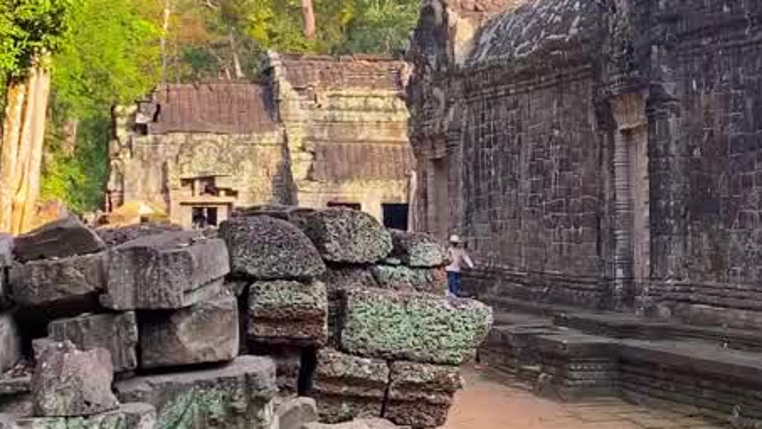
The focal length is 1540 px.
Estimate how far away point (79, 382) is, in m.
5.52
